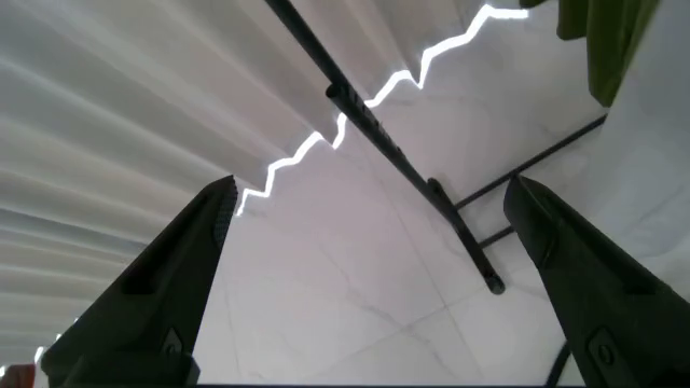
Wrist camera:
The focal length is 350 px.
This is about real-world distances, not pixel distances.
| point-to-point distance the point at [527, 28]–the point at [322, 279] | 1.15 meters. |
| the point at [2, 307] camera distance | 1.47 meters. |
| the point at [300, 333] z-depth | 1.24 meters. |
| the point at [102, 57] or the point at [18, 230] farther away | The point at [18, 230]. |
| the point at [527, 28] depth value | 1.22 meters. |
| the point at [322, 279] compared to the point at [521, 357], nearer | The point at [521, 357]. |
